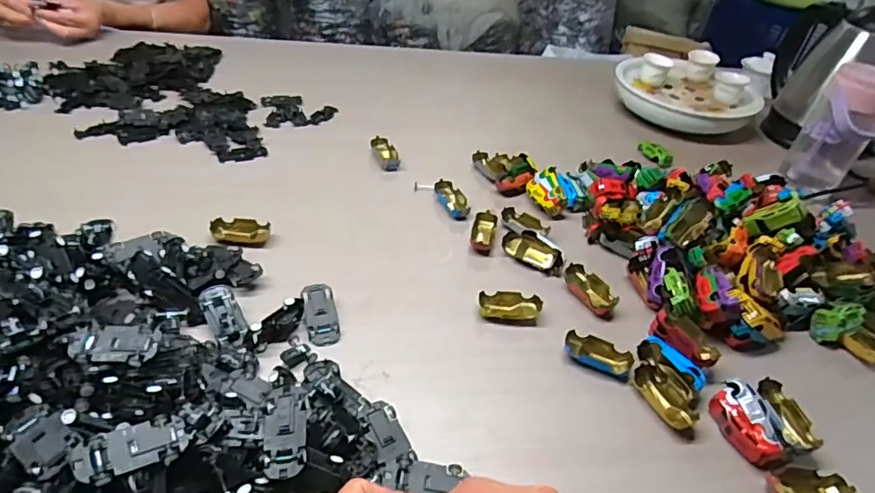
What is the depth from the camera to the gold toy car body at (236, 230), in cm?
59.5
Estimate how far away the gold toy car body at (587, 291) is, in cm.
57.4
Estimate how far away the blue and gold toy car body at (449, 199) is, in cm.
68.5
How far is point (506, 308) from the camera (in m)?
0.540
